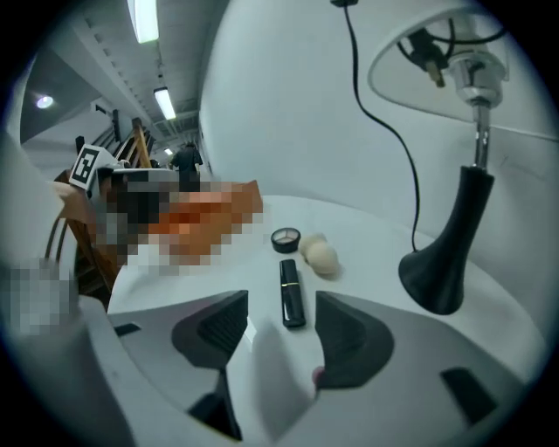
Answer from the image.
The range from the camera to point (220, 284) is 16.5 centimetres.
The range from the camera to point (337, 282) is 14.3 centimetres.
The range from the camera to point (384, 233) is 20.0 centimetres.
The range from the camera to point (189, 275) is 18.3 centimetres.
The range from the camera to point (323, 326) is 7.5 centimetres.
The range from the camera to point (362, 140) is 21.8 centimetres.
